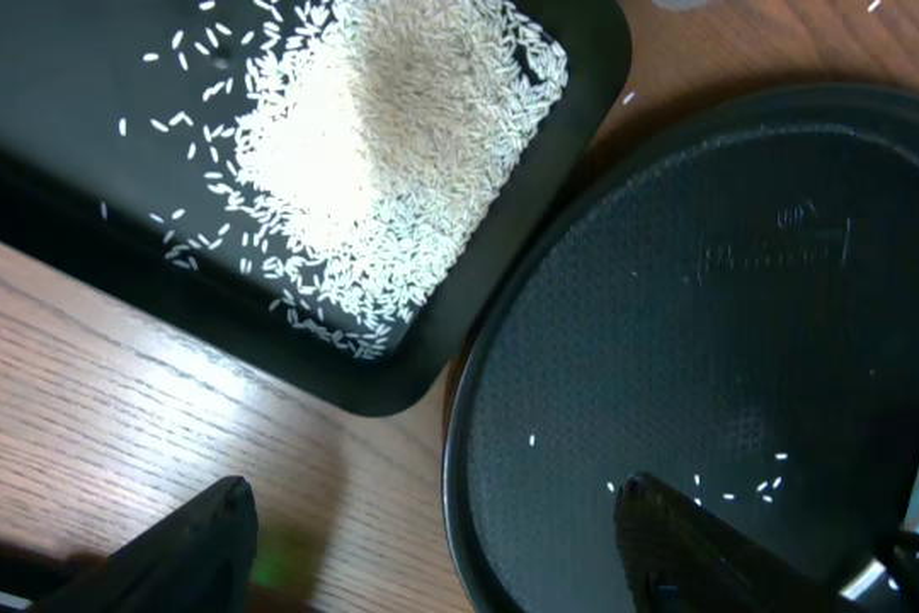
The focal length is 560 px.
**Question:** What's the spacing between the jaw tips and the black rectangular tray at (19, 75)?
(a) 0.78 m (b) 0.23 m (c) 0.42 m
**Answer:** (b)

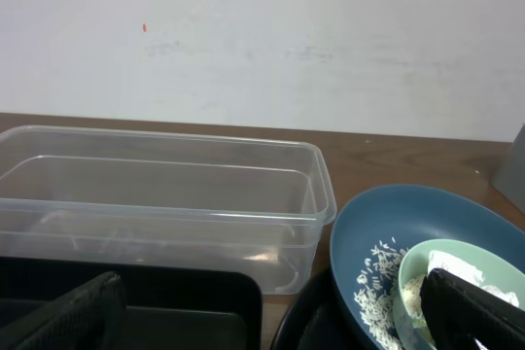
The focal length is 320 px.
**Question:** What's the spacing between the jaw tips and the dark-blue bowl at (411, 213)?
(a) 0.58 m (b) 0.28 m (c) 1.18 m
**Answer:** (b)

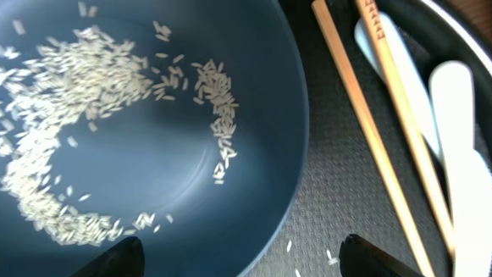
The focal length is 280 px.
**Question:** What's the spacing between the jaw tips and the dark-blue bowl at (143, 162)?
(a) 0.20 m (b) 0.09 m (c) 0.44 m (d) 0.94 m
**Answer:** (b)

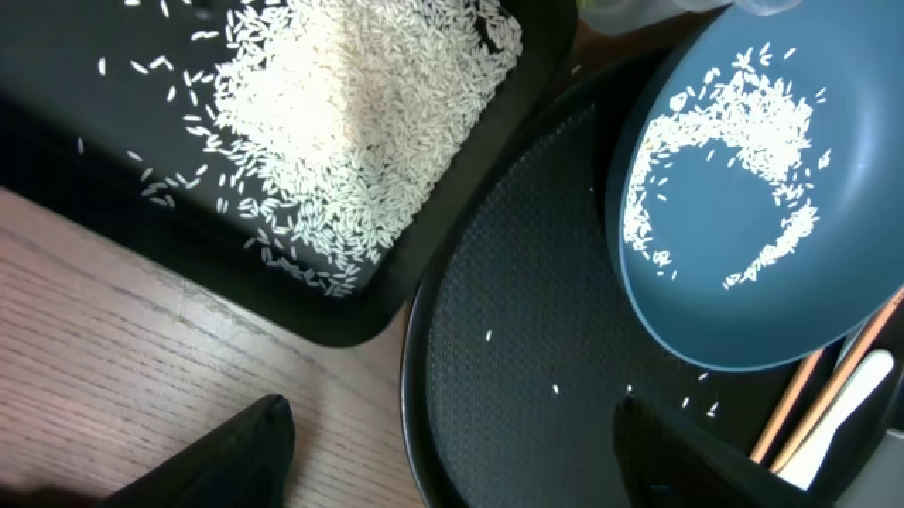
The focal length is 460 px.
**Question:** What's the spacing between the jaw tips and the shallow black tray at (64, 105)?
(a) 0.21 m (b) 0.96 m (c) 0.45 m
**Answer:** (a)

